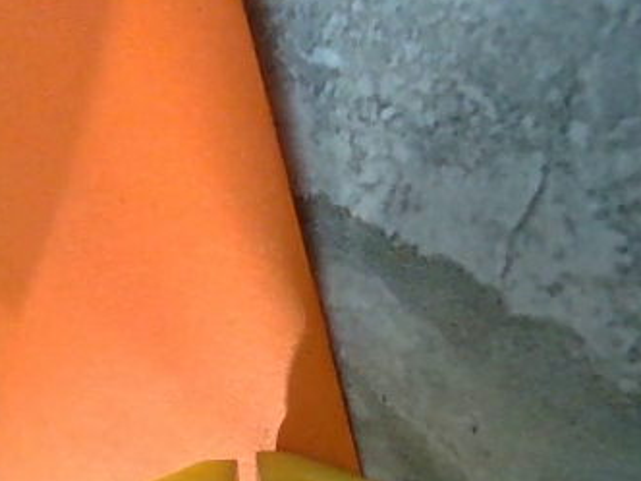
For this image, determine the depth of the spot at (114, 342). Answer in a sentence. The range from the camera to the spot at (114, 342) is 0.103 m.
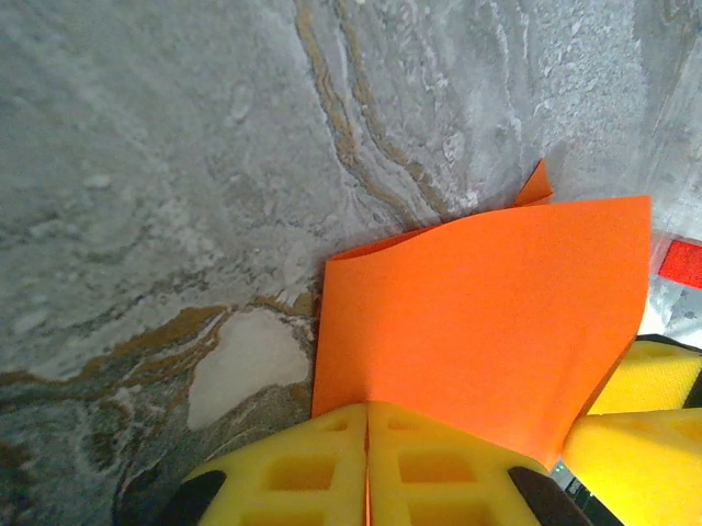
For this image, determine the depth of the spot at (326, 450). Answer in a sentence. The range from the camera to the spot at (326, 450) is 0.069 m.
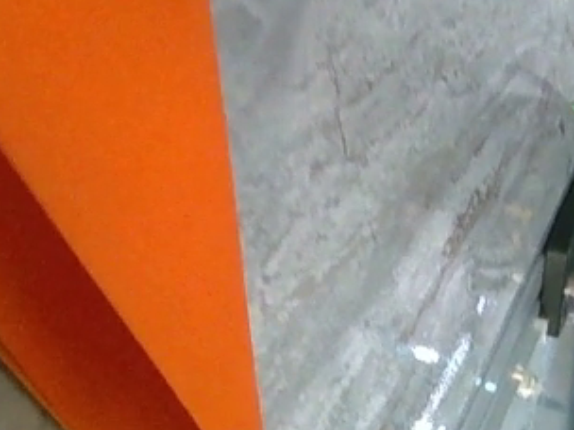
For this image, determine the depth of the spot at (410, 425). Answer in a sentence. The range from the camera to the spot at (410, 425) is 0.198 m.
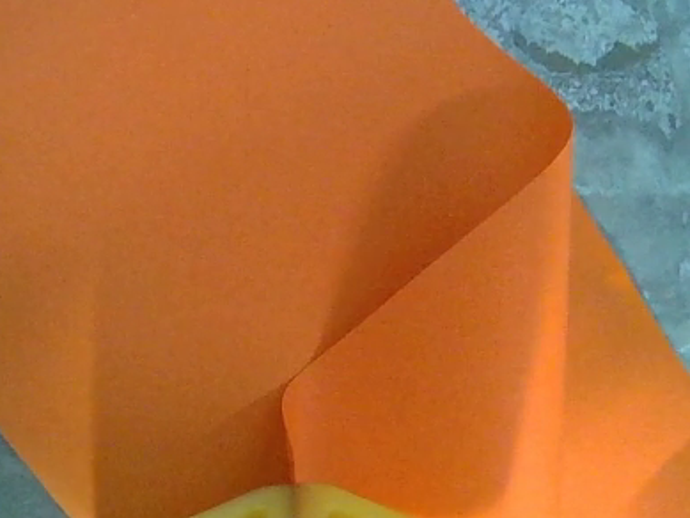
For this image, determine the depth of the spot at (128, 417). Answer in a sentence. The range from the camera to the spot at (128, 417) is 0.086 m.
